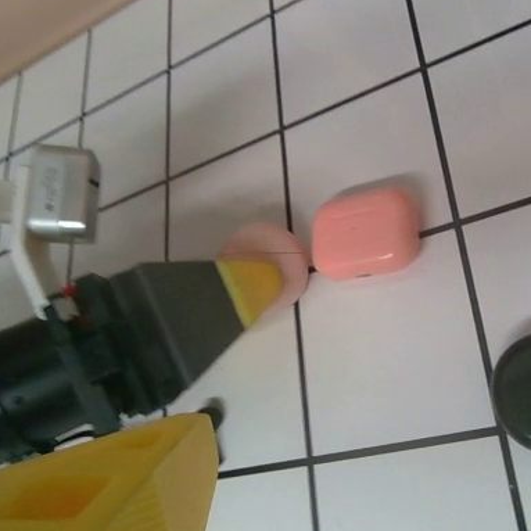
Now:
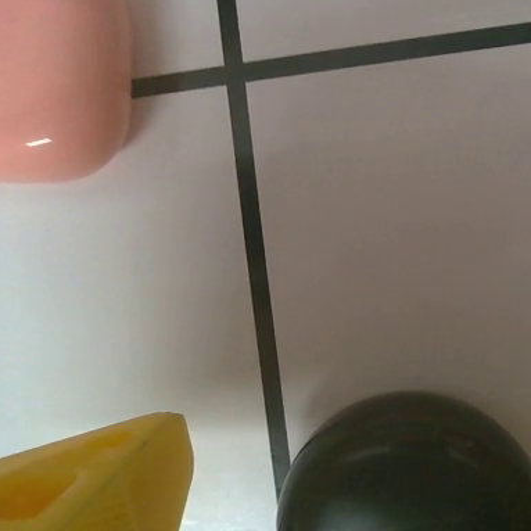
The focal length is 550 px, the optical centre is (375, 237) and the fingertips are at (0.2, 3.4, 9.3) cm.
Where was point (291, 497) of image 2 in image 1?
[507, 384]
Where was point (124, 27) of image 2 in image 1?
[415, 213]
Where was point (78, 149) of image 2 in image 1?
[402, 256]
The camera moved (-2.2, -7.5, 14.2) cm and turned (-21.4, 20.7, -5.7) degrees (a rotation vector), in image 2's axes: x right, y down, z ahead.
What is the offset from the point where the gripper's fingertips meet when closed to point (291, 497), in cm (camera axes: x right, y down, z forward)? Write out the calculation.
In image 1: (507, 384)
Lens distortion: small
With the camera's turn undone = (507, 384) rotated by (21.4, -20.7, 5.7) degrees = (298, 174)
Shift in y = 174 − 497 = -323 px
Pixels from centre = 174 − 237 = -63 px
Depth = (focal length × move down − pixels from centre × move ahead) / shift = (550 × (-7.5) − (-63) × 14.2) / (-323) = (-4125 − (-894.6)) / (-323) = -3230.4 / (-323) = 10.0 cm
Right of the camera = (x − centre x) × depth / focal length = (291 − 375) × 10.0 / 550 = -1.5 cm
Down from the camera = (y − centre y) × depth / focal length = (497 − 237) × 10.0 / 550 = 4.7 cm
From the fingertips = (right, down, depth) − fingertips = (-1.5, 4.7, 10.0) − (0.2, 3.4, 9.3) = (-1.7, 1.3, 0.7) cm
Between the fingers? maybe
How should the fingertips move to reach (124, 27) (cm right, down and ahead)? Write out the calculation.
In image 1: (415, 213)
Lens distortion: small
With the camera's turn undone = (415, 213) rotated by (21.4, -20.7, 5.7) degrees = (218, -21)
Shift in x = 218 − 124 = 94 px
Pixels from centre = 218 − 375 = -157 px
Depth = (focal length × move right − pixels from centre × move ahead) / shift = (550 × (-2.2) − (-157) × 14.2) / 94 = (-1210 − (-2229.4)) / 94 = 1019.4 / 94 = 10.8 cm
Right of the camera = (x − centre x) × depth / focal length = (124 − 375) × 10.8 / 550 = -4.9 cm
Down from the camera = (y − centre y) × depth / focal length = (27 − 237) × 10.8 / 550 = -4.1 cm
From the fingertips = (right, down, depth) − fingertips = (-4.9, -4.1, 10.8) − (0.2, 3.4, 9.3) = (-5.1, -7.5, 1.5) cm
Between the fingers? no
